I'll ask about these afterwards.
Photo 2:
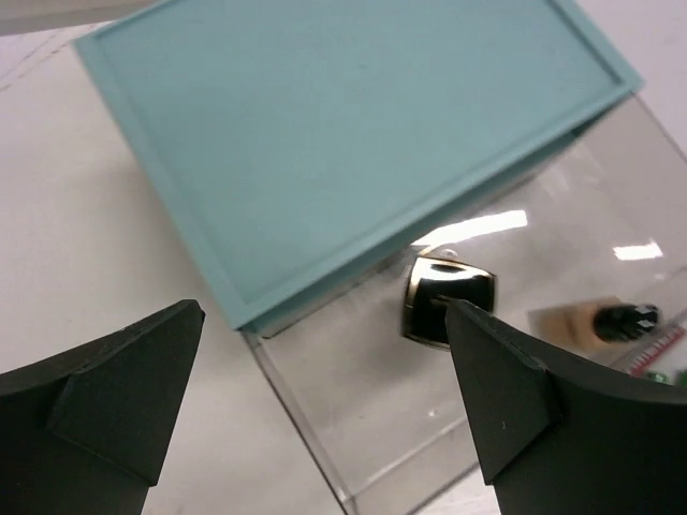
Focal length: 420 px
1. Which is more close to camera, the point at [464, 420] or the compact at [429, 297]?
compact at [429, 297]
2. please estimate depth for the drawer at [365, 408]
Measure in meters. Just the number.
0.390
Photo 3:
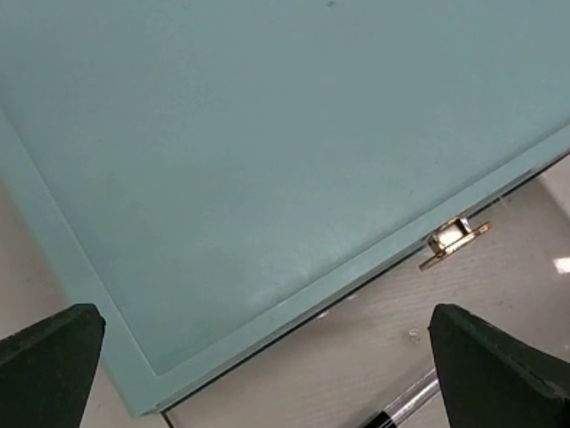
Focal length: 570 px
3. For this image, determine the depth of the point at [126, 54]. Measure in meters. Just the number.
0.244
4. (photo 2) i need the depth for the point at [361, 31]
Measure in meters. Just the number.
0.292
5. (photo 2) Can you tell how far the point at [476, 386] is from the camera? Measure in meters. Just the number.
0.119
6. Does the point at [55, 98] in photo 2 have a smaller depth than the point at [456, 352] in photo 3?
nope
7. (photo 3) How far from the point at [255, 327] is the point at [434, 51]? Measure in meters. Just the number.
0.151
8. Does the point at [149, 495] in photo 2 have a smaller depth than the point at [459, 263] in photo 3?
yep
